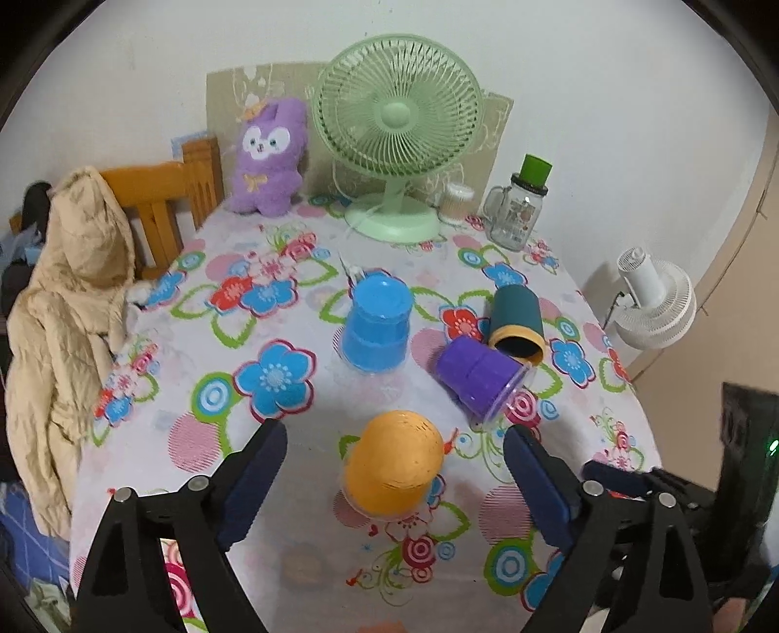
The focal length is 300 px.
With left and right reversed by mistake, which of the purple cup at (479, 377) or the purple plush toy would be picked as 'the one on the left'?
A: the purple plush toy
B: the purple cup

B

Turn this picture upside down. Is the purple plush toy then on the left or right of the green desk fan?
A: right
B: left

A

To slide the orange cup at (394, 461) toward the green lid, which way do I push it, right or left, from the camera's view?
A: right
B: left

A

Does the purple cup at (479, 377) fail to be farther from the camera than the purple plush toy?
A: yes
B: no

A

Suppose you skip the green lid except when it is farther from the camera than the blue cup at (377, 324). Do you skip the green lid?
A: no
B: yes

A

